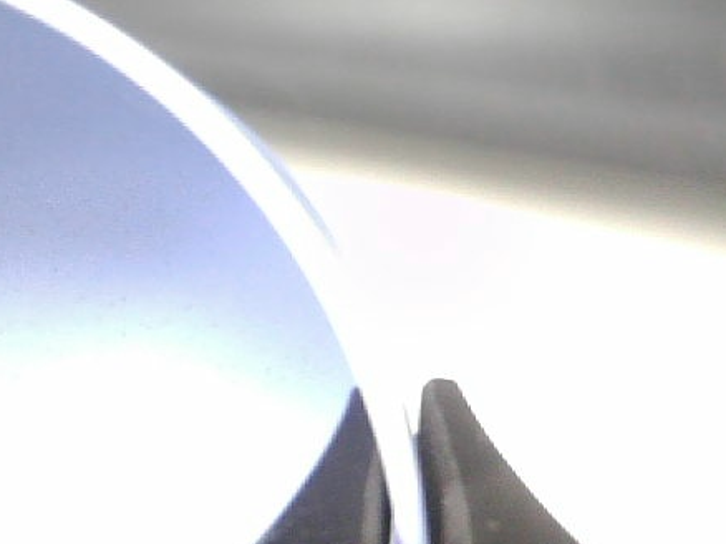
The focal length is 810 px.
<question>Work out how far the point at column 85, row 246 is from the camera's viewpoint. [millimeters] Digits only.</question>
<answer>147</answer>
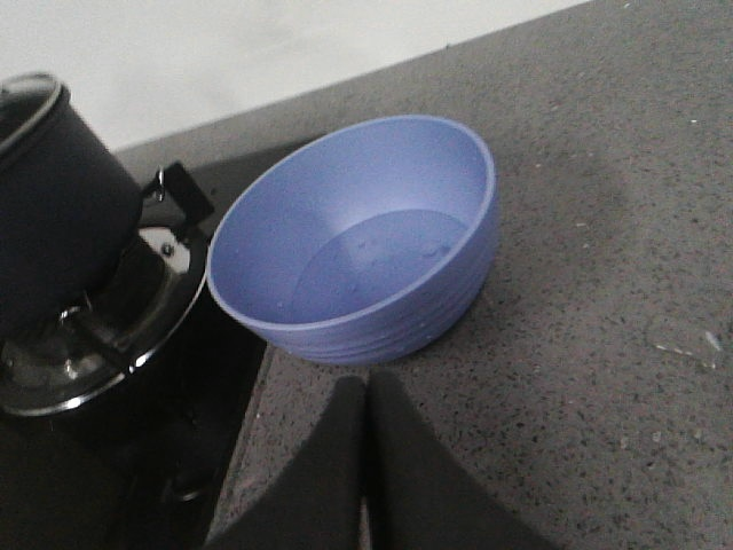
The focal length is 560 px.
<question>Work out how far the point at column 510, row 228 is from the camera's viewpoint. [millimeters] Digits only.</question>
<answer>319</answer>
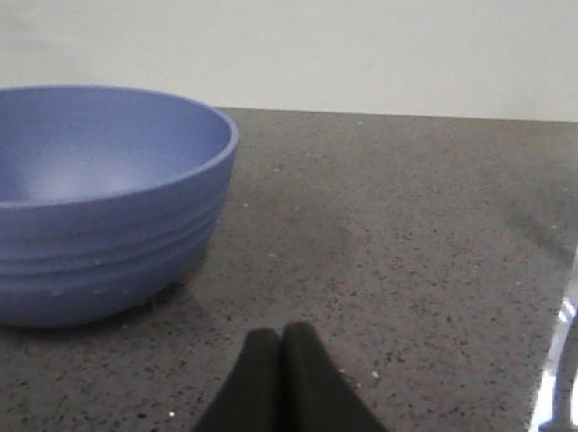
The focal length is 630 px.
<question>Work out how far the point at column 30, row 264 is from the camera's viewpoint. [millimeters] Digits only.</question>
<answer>204</answer>
